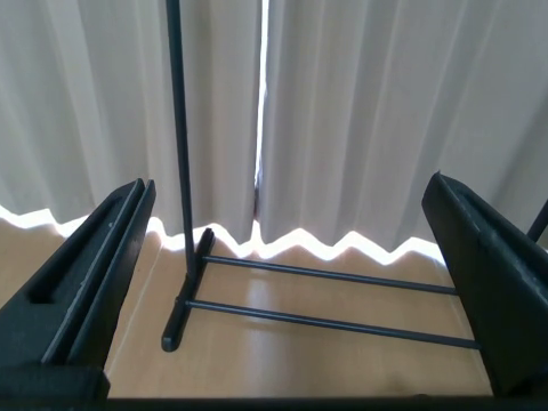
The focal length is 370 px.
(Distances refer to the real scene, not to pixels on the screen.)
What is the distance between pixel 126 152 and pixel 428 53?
76.1cm

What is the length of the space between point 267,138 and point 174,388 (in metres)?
0.600

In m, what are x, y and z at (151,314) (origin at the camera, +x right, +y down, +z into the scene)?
(-0.307, 0.271, 0.919)

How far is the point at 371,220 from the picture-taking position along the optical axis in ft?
3.517

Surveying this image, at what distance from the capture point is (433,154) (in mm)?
936

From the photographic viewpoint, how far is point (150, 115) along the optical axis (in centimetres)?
91.1

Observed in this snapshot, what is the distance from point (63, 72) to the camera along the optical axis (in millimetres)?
874

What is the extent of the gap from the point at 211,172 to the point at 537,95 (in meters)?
0.782

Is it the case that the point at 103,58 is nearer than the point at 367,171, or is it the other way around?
the point at 103,58

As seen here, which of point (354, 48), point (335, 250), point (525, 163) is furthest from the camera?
point (335, 250)

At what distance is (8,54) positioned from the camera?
82.6 cm

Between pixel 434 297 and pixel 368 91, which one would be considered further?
pixel 434 297

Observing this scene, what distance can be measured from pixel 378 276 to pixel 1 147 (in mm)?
1101

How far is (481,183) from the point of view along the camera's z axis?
0.962 m

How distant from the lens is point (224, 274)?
1027mm

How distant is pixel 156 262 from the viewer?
1052 mm

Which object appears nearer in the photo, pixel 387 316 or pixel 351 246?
pixel 387 316

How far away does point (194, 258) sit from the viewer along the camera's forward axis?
0.940 metres

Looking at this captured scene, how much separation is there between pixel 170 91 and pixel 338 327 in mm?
682

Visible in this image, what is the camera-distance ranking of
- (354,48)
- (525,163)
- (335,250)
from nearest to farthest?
(354,48), (525,163), (335,250)

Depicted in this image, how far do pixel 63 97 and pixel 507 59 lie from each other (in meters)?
1.025

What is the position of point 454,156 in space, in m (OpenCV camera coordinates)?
(0.448, -0.122, 0.943)

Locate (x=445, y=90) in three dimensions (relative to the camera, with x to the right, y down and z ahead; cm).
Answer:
(37.3, -25.1, 82.4)
